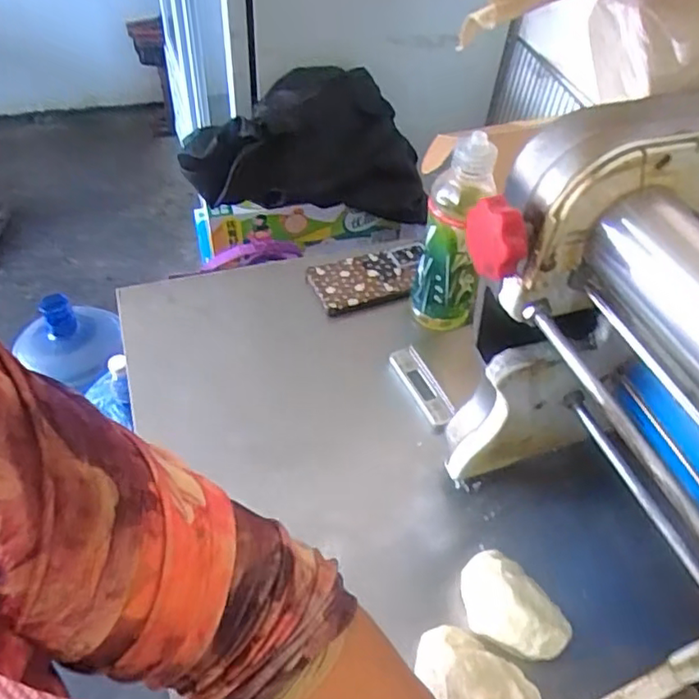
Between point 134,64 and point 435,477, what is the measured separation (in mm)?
2062

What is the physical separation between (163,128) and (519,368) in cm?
227.9

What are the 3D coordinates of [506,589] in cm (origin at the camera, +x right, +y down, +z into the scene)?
(12.6, 19.2, 49.4)

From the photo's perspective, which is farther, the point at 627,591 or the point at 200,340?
the point at 200,340

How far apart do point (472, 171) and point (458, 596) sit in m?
0.386

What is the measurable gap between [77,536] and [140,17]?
6.683 feet

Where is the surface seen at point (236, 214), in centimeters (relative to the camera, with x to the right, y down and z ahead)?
(-18.9, -22.6, 103.4)

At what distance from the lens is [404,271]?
0.777 m

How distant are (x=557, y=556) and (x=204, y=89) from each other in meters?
1.456

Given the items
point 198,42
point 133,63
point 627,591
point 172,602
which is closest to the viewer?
point 172,602

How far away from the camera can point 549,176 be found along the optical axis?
343mm

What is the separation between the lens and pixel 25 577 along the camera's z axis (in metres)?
0.217

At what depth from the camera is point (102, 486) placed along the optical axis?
0.245 m

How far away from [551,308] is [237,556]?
25.3 cm

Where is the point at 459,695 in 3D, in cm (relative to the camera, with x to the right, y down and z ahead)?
(8.0, 25.0, 44.7)

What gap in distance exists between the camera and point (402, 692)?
1.079ft

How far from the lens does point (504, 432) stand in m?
0.525

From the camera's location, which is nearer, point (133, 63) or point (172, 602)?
point (172, 602)

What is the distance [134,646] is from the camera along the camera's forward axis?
0.261 meters

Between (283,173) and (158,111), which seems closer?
(283,173)

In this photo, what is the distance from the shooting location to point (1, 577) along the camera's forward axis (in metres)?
0.210

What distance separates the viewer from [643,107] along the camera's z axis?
36.3 centimetres

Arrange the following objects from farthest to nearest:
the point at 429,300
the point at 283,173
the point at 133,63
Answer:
the point at 133,63 > the point at 283,173 > the point at 429,300
